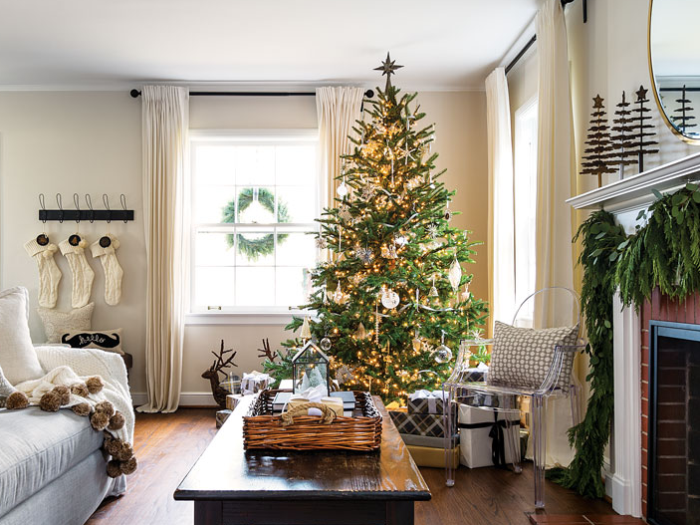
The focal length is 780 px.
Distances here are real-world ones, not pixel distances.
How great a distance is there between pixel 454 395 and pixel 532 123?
7.23 feet

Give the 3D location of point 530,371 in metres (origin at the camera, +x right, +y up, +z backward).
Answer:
(0.85, -0.52, -3.84)

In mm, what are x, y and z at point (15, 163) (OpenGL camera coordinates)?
(-2732, 810, -6118)

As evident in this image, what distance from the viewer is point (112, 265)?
6.04 meters

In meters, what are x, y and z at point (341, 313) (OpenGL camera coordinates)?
(-0.06, -0.31, -4.72)

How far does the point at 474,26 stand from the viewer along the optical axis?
499 centimetres

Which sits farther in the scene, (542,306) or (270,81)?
(270,81)

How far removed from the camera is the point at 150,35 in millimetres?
4972

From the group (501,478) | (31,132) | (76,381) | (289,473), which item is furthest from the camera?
(31,132)

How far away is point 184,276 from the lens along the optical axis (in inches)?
241

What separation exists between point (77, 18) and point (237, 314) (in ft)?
8.48

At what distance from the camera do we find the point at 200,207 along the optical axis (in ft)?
20.9

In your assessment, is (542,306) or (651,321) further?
(542,306)

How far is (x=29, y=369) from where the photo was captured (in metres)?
3.08

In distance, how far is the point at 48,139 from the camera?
6.14m

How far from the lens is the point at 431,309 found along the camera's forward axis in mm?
4768

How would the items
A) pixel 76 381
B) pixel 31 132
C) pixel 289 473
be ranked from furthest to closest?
1. pixel 31 132
2. pixel 76 381
3. pixel 289 473

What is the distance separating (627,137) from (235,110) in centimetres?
364

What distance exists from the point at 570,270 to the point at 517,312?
1.15 ft

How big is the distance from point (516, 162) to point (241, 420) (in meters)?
3.42

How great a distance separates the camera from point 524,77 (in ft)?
17.8

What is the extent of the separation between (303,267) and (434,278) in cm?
166

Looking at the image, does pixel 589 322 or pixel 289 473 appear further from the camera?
pixel 589 322
